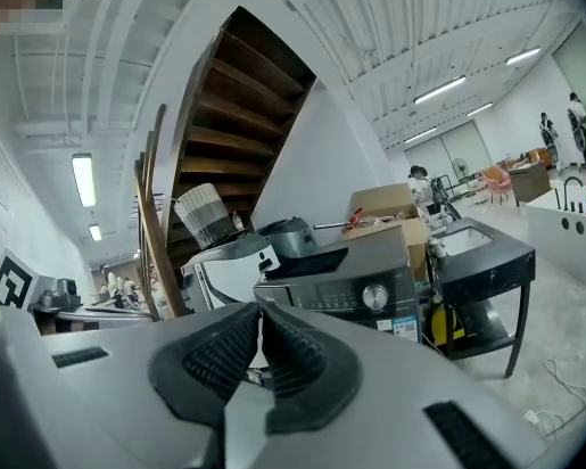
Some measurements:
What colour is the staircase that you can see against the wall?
The staircase is dark brown.
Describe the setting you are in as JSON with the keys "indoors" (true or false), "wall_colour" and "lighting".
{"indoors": true, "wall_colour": "white", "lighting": "long ceiling lights"}
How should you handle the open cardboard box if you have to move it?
Support it from underneath or grip it gently by a sturdy side, keeping it upright so that nothing spills out and the cardboard isn't crushed.
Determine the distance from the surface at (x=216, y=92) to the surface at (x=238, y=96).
Approx. 0.7 feet
